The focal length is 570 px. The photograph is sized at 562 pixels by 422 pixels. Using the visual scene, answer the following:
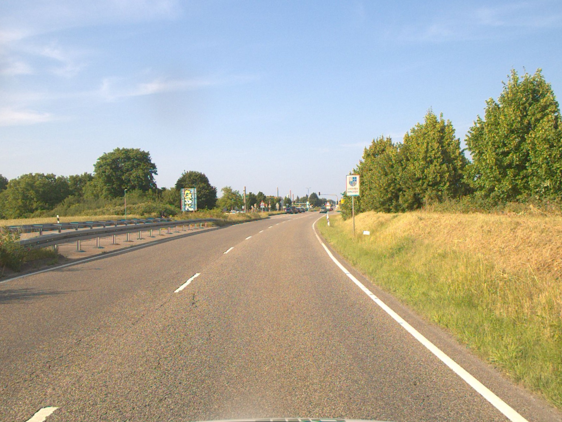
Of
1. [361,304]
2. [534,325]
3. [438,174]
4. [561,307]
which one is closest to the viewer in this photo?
[534,325]

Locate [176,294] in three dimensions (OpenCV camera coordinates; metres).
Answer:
(-1.85, 1.41, 9.94)

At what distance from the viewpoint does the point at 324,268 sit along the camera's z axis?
14.7 meters

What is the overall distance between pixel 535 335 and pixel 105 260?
12.7 meters

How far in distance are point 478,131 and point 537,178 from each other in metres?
2.73

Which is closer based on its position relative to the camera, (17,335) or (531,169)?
(17,335)

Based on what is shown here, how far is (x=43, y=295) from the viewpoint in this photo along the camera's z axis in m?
9.60

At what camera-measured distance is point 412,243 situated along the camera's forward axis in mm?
15916

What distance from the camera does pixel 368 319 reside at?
812cm

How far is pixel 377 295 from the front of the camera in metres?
10.3

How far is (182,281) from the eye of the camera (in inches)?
461

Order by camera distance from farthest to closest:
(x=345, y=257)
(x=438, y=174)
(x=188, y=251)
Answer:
(x=438, y=174) > (x=188, y=251) > (x=345, y=257)

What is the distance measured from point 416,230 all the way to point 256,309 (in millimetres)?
10141

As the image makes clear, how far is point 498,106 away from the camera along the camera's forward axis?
2006 cm

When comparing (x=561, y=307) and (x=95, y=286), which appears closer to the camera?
(x=561, y=307)

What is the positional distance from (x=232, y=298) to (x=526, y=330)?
4833mm

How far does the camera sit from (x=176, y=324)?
7491mm

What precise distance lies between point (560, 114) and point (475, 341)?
14014 mm

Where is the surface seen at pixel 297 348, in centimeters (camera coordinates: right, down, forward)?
(18, 145, 631)

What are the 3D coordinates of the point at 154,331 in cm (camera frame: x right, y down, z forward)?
(-159, 143, 706)

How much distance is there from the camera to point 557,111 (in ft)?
62.5

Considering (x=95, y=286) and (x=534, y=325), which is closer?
(x=534, y=325)

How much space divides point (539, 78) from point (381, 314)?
14420 millimetres
